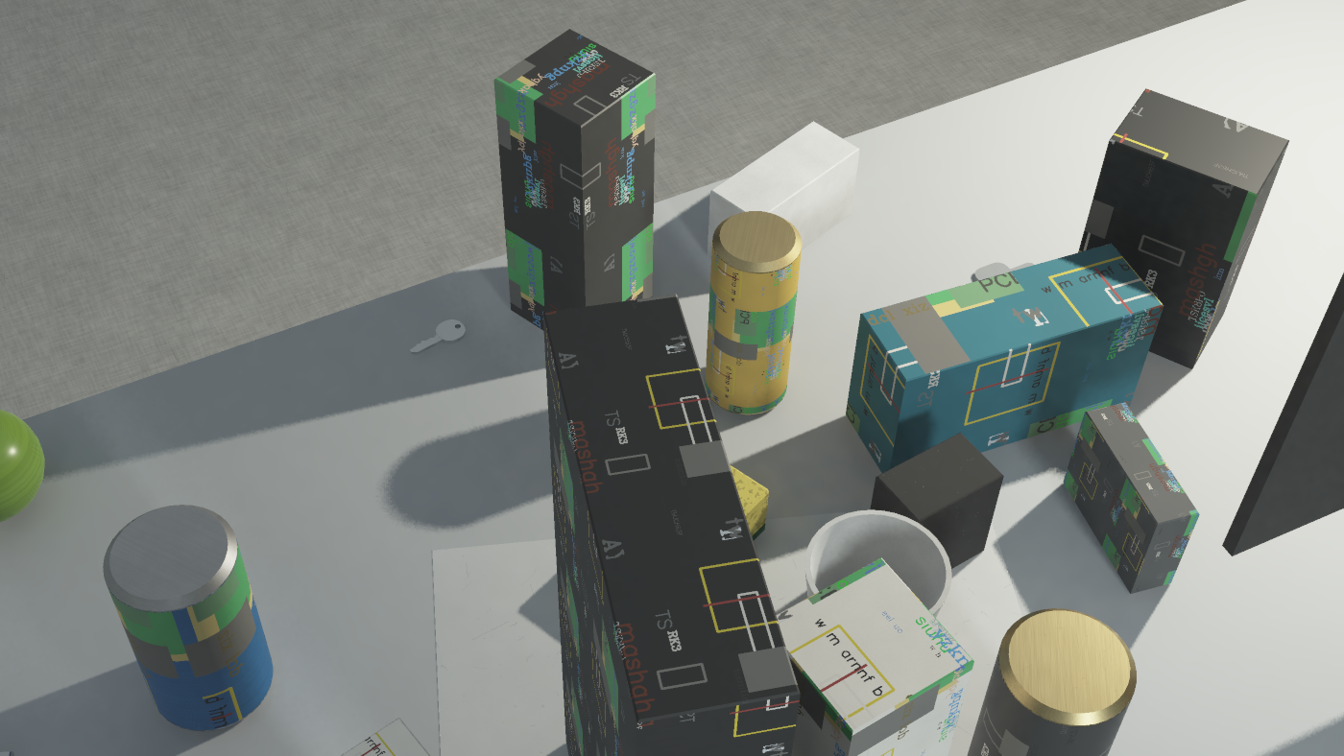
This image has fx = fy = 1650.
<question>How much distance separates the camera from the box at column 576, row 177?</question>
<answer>97.6 cm</answer>
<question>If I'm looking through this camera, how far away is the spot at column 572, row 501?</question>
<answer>64.2 cm</answer>
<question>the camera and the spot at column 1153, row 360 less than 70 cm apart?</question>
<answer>no</answer>
